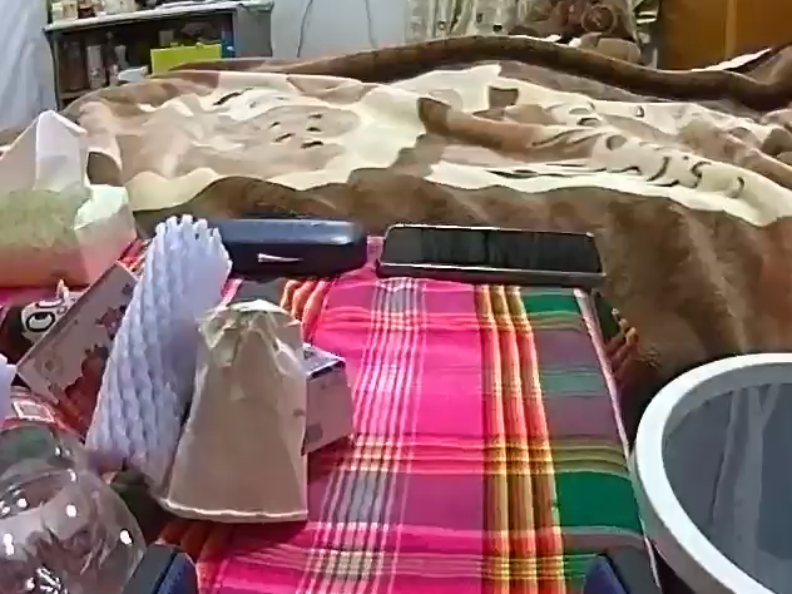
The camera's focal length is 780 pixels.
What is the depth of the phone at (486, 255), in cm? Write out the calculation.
Actual size ≈ 15.8 cm
Edges: (382, 250), (601, 261)
Size in the image = √((601 - 382)² + (261 - 250)²) = 219 px
Distance from the camera = focal length · actual size / size in the image = 780 · 15.8 / 219 = 56.3 cm
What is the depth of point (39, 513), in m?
0.243
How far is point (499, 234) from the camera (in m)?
0.576
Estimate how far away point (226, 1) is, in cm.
239.7
